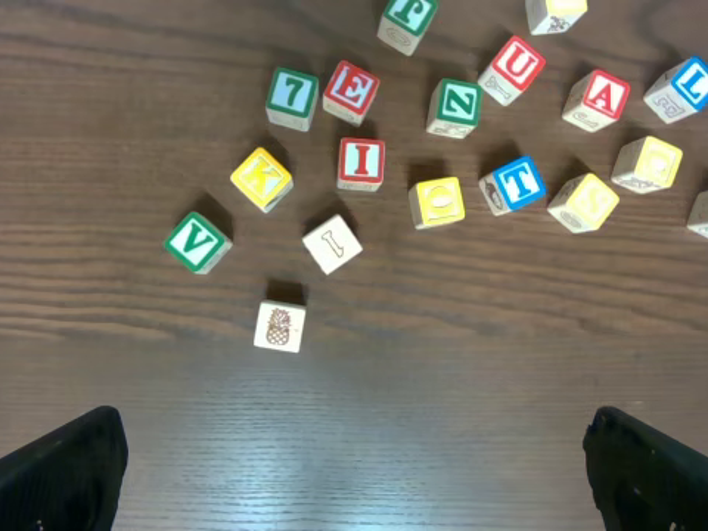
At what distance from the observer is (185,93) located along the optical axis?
34.4 centimetres

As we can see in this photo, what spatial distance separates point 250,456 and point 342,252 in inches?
6.36

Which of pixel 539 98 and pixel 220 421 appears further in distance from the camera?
pixel 539 98

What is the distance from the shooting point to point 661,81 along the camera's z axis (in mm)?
359

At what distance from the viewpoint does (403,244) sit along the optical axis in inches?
13.98

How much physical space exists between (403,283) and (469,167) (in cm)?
10.1

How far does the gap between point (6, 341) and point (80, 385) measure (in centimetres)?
5.9

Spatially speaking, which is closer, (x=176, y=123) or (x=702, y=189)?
(x=176, y=123)

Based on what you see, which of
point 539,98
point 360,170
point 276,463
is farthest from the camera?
point 539,98

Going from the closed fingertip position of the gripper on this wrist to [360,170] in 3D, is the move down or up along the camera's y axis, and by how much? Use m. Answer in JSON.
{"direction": "up", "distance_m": 0.098}

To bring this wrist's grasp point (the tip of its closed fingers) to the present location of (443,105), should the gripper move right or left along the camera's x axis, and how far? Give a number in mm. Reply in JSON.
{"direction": "right", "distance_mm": 62}

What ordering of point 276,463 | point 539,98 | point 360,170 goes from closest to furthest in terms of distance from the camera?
point 360,170 → point 276,463 → point 539,98

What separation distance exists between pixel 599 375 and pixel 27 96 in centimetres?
46.7

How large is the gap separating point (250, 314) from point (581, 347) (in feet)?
0.823

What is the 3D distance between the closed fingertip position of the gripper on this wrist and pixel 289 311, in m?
0.225

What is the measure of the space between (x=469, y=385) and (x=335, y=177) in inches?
7.22

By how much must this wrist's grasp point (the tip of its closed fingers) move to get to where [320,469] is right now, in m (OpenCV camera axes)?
(-0.023, 0.114, 0.251)

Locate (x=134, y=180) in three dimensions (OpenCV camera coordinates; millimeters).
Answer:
(-156, -61, 340)

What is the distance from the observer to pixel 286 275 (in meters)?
0.347

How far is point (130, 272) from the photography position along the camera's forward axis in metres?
0.338

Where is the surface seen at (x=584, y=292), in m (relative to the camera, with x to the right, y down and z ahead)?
(0.176, 0.021, 0.366)

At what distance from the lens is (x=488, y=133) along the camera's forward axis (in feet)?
1.189

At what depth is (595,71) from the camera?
340 mm

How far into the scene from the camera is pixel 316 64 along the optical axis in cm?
35.2

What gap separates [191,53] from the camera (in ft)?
1.132

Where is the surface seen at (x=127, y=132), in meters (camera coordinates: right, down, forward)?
(-0.162, -0.095, 0.340)

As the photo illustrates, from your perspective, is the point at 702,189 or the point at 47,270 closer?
the point at 47,270
